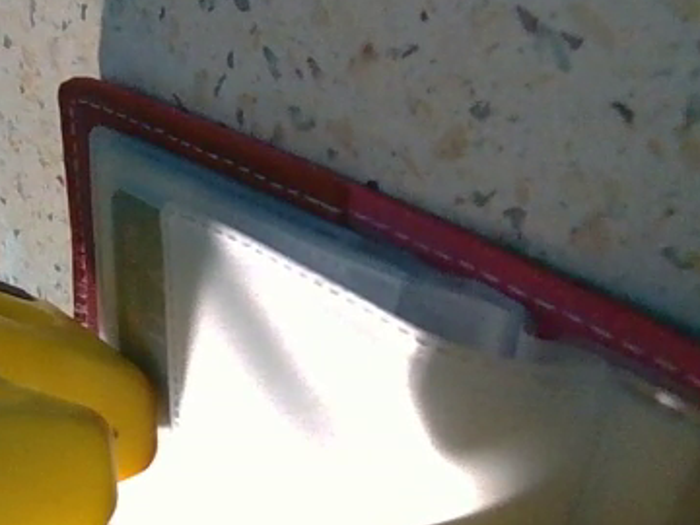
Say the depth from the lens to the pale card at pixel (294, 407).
Its depth is about 9.8 centimeters.
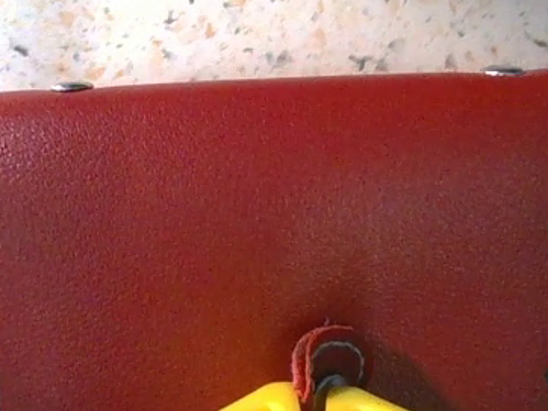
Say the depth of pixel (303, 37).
Its depth is about 10.9 centimeters.
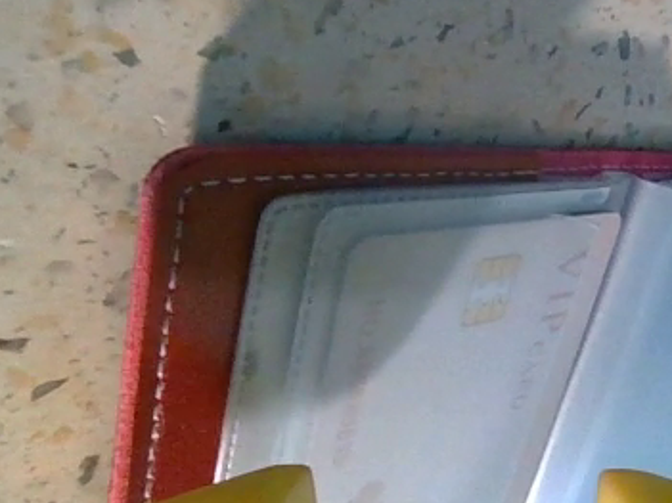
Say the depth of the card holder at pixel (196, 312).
Its depth is about 8.5 centimeters.
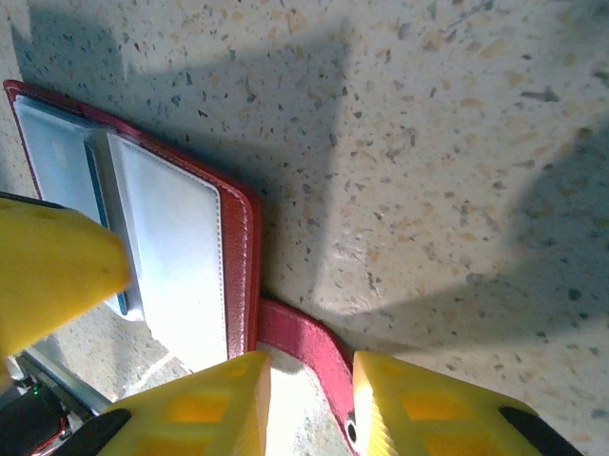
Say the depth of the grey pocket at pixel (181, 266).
Its depth is about 13.1 centimeters.
